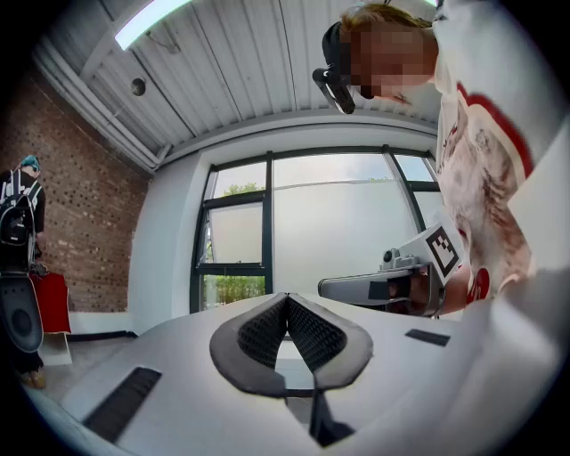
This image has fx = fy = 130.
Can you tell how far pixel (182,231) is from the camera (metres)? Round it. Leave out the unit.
1.2
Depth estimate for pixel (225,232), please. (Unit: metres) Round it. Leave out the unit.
1.5
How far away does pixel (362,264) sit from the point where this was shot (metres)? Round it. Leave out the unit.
1.2
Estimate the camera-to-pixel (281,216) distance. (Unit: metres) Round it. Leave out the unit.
1.4
